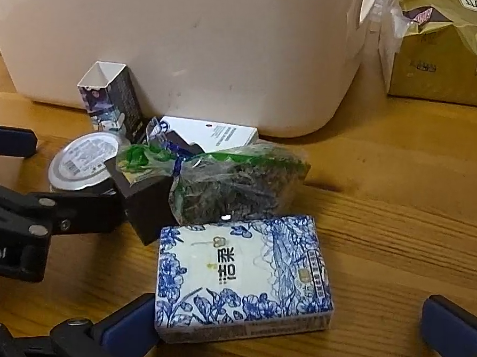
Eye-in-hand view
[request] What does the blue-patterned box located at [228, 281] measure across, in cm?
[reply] 6 centimeters.
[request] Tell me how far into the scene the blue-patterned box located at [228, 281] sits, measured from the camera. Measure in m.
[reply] 0.14 meters.
